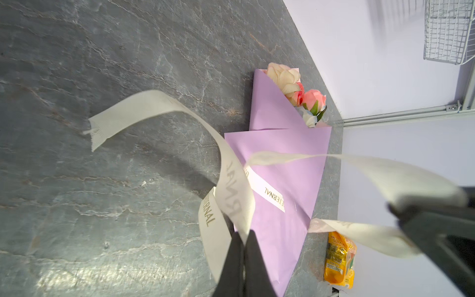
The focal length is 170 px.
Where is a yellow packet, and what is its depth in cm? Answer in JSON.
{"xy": [342, 246], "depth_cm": 58.2}
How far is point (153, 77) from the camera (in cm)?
20.8
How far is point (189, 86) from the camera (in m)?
0.243
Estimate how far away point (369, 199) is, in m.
0.704
